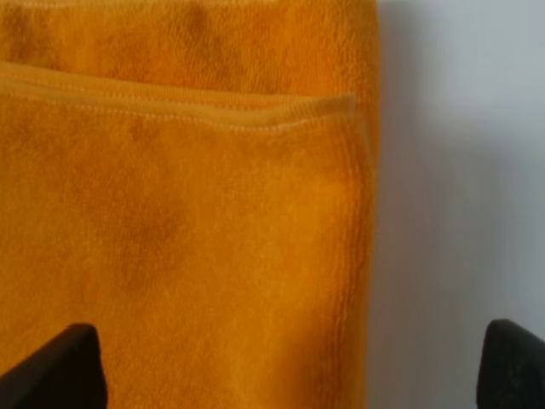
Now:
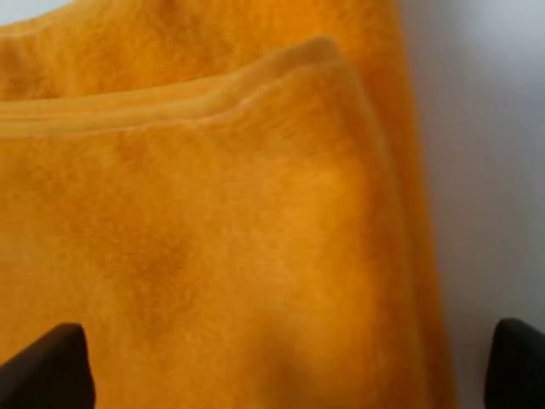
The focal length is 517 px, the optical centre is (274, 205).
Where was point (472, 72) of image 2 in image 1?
[414, 118]
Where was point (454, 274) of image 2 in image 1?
[385, 257]
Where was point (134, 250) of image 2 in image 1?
[127, 217]
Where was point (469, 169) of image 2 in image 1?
[404, 184]
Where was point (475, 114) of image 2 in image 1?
[413, 147]
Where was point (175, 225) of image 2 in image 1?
[169, 200]
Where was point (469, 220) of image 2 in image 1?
[400, 220]
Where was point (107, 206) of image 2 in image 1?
[106, 177]
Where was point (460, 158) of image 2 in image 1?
[399, 176]
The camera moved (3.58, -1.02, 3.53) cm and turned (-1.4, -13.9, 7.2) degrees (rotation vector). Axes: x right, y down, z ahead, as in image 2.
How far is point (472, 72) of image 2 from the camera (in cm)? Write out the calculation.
In image 1: (414, 118)
Lens distortion: small
Corrected for the turn = (414, 118) rotated by (1.4, 13.9, -7.2) degrees = (547, 68)
Parallax in x = 547 - 472 = 75 px
Pixels from centre = 547 - 274 = 273 px
Depth = (focal length * move right - pixels from centre * move ahead) / parallax = (517 * 3.58 - 273 * 3.53) / 75 = (1850.86 - 963.69) / 75 = 887.17 / 75 = 11.8 cm
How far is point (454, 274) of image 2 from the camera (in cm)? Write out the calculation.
In image 1: (385, 257)
Lens distortion: small
Corrected for the turn = (385, 257) rotated by (1.4, 13.9, -7.2) degrees = (531, 224)
Parallax in x = 531 - 454 = 77 px
Pixels from centre = 531 - 274 = 257 px
Depth = (focal length * move right - pixels from centre * move ahead) / parallax = (517 * 3.58 - 257 * 3.53) / 77 = (1850.86 - 907.21) / 77 = 943.65 / 77 = 12.3 cm
